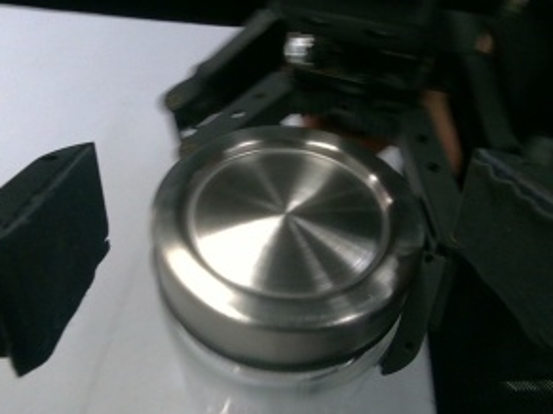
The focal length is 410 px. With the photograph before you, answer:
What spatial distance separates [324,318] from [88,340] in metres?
0.21

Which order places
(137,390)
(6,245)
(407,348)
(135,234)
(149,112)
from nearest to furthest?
1. (6,245)
2. (407,348)
3. (137,390)
4. (135,234)
5. (149,112)

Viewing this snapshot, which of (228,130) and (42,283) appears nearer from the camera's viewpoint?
(42,283)

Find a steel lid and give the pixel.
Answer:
(286, 226)

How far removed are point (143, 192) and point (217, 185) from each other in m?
0.23

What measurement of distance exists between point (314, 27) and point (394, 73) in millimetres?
32

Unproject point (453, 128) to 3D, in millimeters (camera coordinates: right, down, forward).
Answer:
(65, -29, 156)

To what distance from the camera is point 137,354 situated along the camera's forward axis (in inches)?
9.80

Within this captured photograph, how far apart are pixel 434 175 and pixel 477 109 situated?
0.03 meters

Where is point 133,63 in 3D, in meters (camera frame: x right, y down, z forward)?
(-0.154, -0.155, 0.435)

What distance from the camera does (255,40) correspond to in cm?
15.3

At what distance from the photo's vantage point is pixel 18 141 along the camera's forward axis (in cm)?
35.3

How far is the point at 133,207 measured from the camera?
1.031ft

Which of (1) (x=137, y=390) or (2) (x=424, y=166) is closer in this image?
(2) (x=424, y=166)

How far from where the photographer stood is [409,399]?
244 millimetres

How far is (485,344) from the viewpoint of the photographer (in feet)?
0.90

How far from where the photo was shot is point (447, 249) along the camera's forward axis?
0.13 metres

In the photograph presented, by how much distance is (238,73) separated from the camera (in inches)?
6.18
